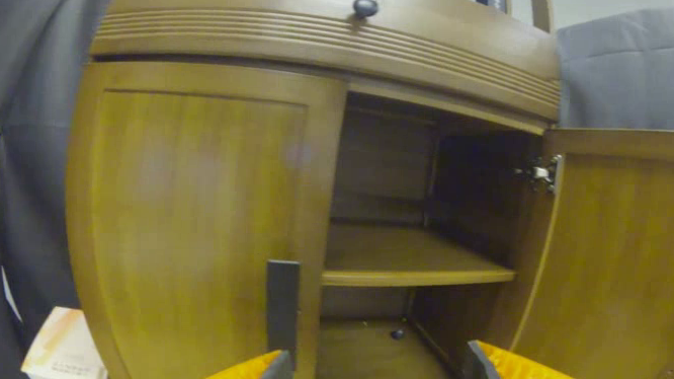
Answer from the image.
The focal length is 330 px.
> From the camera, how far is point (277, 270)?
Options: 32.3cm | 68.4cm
32.3cm
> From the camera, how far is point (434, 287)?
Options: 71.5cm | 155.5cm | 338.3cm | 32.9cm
71.5cm
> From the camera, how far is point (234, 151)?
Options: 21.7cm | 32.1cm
32.1cm
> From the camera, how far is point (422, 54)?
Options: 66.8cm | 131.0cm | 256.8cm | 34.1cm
34.1cm
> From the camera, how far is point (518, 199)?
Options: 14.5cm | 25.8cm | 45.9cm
45.9cm
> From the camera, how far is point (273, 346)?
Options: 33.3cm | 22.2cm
33.3cm
